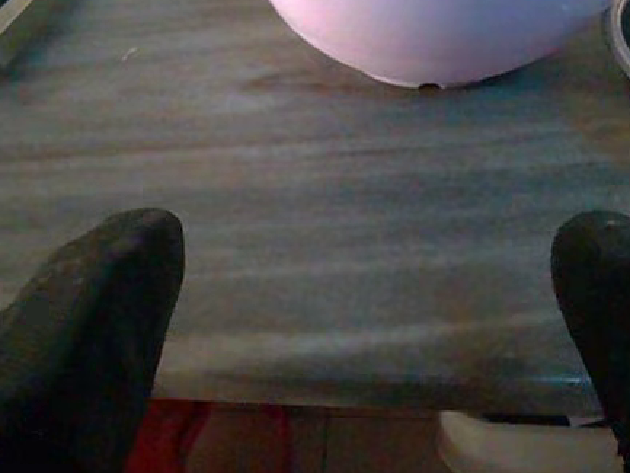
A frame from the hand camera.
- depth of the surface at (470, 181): 17.8 cm
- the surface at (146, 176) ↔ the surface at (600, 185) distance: 14.1 cm
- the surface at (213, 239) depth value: 16.9 cm
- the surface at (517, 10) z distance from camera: 15.7 cm
